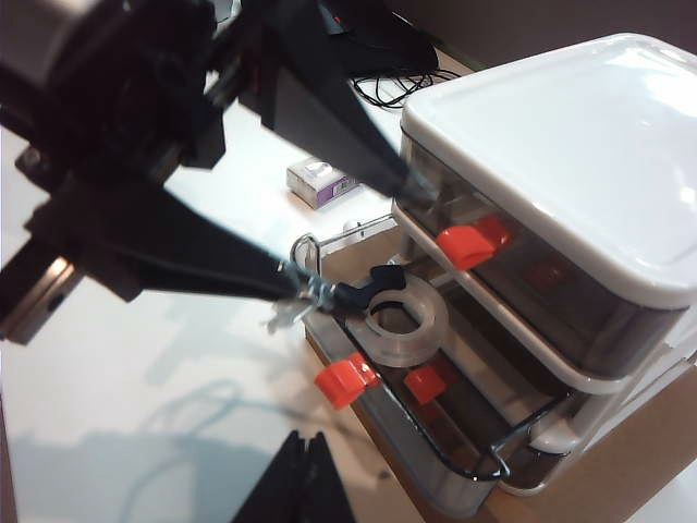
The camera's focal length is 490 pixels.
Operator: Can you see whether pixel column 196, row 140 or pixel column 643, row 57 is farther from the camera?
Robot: pixel column 643, row 57
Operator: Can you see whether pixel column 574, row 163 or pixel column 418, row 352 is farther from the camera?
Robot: pixel column 418, row 352
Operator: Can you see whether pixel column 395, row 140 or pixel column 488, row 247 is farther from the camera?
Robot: pixel column 395, row 140
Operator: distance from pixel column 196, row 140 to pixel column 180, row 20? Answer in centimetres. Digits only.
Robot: 3.8
